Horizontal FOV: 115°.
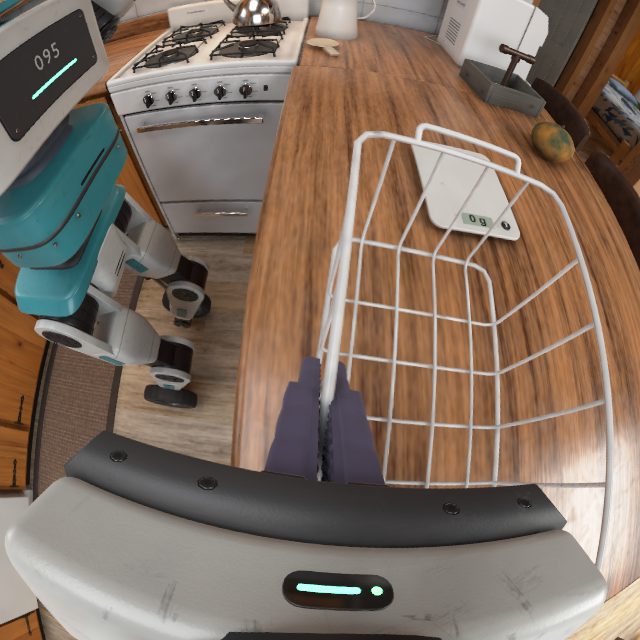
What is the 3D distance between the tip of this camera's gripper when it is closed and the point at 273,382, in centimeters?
15.6

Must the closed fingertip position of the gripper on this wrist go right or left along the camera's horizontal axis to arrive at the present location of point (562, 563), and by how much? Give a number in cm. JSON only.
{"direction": "right", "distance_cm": 5.3}

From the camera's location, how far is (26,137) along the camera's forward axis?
0.668 ft

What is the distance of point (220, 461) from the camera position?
1113 millimetres

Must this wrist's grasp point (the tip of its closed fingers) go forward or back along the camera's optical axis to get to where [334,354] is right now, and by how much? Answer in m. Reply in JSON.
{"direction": "back", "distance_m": 0.054}

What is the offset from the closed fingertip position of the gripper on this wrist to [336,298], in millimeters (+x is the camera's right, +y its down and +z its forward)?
(8, -47, -41)

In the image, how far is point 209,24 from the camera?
826mm

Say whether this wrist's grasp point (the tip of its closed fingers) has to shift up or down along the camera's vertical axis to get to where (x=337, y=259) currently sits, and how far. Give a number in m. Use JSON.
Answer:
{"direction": "up", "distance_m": 0.088}

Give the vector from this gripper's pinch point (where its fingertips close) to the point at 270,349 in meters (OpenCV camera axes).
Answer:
(-0.058, -0.002, 0.157)

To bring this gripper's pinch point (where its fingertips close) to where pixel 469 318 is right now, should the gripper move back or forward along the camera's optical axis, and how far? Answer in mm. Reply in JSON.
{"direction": "forward", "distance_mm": 134}

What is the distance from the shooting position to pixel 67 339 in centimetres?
51.1

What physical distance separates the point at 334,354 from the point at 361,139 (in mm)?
174

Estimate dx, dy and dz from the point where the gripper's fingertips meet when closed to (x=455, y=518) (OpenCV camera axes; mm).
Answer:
(31, 11, -144)

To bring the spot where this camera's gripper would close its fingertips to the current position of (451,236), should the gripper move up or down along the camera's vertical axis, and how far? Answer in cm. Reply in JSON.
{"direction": "up", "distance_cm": 16.3}

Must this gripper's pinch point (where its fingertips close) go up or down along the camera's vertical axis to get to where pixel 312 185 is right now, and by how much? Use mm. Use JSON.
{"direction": "up", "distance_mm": 245}

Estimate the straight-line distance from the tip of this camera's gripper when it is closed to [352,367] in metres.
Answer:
0.161

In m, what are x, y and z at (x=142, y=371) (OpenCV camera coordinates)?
(-0.765, 0.222, 1.222)

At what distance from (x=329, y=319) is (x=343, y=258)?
7.4 centimetres

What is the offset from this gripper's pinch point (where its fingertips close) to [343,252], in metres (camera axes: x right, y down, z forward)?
(0.012, -0.074, -0.030)
